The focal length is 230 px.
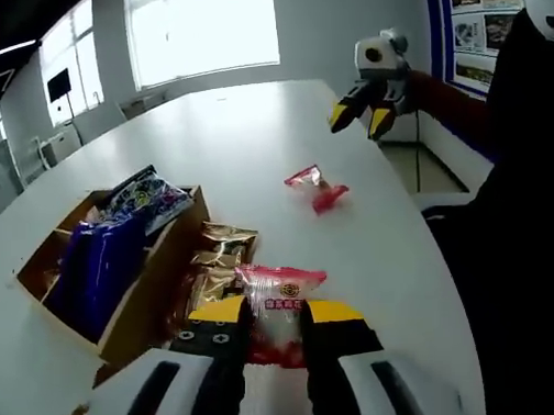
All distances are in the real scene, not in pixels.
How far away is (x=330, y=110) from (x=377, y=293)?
0.615m

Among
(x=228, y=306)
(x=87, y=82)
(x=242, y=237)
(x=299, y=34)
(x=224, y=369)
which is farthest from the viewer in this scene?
(x=87, y=82)

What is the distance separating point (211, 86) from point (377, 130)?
231.7cm

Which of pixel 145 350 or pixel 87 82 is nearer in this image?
pixel 145 350

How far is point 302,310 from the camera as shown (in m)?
0.102

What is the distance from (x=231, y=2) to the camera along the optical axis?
155.7cm

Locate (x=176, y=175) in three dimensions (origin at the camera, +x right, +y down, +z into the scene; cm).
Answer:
(-17.9, -5.6, 38.1)

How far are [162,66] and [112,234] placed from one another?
2.700 metres

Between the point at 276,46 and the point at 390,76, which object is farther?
the point at 276,46

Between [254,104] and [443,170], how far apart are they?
5.873ft

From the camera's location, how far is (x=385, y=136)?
213.4 centimetres

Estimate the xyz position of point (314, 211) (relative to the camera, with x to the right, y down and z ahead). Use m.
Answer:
(0.044, 0.005, 0.266)

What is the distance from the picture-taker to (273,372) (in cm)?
12.7

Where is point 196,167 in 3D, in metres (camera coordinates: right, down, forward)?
(-0.147, -0.072, 0.398)

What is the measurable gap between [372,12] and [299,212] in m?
2.308

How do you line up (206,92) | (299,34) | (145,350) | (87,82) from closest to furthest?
(145,350), (206,92), (299,34), (87,82)

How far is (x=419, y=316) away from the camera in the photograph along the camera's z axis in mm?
143

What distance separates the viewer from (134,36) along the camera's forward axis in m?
1.738

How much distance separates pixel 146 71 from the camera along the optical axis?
2018 millimetres

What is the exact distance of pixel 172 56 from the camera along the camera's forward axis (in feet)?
6.301

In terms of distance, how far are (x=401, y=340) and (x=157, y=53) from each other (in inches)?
113.92

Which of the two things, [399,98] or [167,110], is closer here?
[399,98]

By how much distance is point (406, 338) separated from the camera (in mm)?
131
